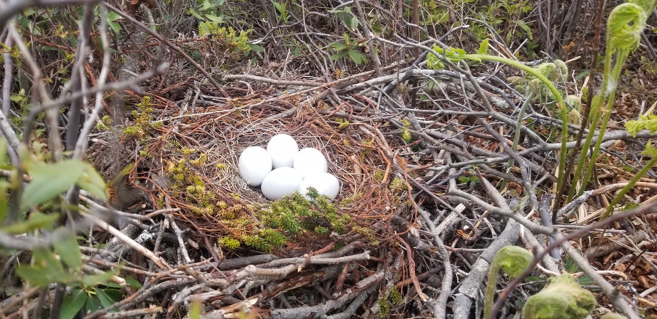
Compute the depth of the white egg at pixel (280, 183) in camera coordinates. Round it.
Roughly 67 centimeters.
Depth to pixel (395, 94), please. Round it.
Roughly 77 centimeters.
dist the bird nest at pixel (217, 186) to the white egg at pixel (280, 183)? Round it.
It comes to 7 centimeters.
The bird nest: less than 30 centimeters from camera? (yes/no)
No
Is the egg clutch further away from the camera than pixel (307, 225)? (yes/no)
Yes
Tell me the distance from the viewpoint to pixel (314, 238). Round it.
It's about 54 centimeters away.
